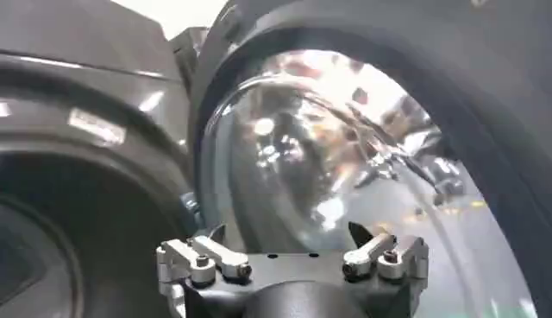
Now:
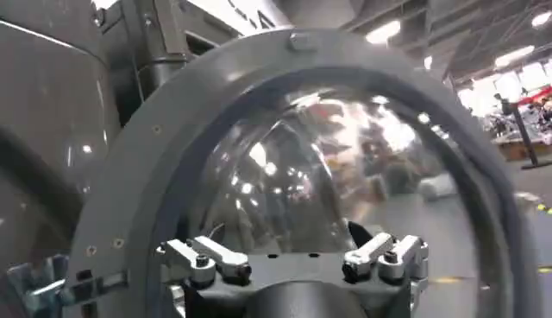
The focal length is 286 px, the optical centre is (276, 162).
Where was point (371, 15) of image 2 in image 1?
out of view
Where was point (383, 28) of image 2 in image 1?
out of view
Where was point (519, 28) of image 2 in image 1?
out of view
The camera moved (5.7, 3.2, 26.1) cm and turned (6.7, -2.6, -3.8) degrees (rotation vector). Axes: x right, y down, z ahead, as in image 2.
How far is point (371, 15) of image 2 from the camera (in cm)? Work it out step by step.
Match in image 1: out of view, so can't triangulate
Depth: about 617.8 cm
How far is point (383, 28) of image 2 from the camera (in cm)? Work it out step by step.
Match in image 1: out of view, so can't triangulate
Depth: about 685.6 cm
